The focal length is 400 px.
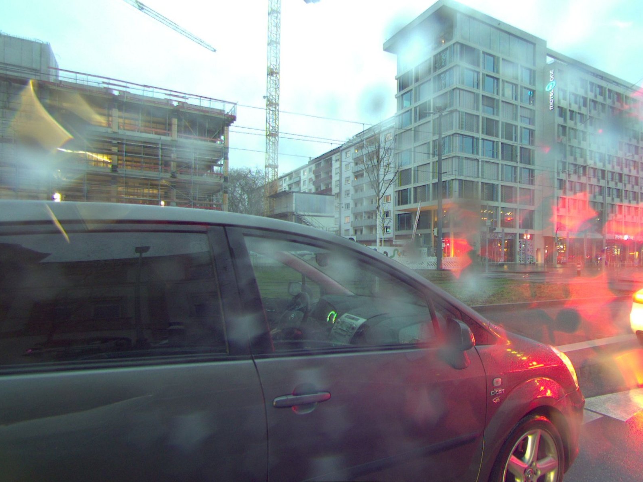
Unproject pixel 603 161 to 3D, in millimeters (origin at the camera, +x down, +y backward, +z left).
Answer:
(-13495, -66837, -49832)

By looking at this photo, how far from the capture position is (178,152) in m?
47.5

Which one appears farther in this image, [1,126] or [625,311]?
[1,126]

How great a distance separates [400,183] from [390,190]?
10.4m

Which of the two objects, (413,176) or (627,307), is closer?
(627,307)

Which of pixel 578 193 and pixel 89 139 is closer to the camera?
pixel 89 139

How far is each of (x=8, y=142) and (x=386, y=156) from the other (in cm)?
3913

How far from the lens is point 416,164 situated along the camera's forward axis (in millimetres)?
61350

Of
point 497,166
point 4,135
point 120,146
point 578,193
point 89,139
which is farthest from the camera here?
point 578,193

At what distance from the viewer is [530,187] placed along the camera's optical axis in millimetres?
61704

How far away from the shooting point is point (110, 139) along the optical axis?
40575 mm

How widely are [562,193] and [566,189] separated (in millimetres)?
1465

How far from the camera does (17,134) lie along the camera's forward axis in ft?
123

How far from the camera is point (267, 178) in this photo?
66.4 meters

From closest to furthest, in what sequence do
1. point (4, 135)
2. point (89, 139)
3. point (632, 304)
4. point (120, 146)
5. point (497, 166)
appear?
point (632, 304), point (4, 135), point (120, 146), point (89, 139), point (497, 166)

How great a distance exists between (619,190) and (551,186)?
67.2ft

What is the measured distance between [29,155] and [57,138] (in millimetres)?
4572

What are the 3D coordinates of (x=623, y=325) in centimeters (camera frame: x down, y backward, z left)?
(121, -560, -451)

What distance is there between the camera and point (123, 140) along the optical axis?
1681 inches

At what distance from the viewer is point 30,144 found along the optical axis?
3772 centimetres

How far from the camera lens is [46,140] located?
120 ft

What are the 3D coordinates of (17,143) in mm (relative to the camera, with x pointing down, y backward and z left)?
(-8318, -37365, 27067)

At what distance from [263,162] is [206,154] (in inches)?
755
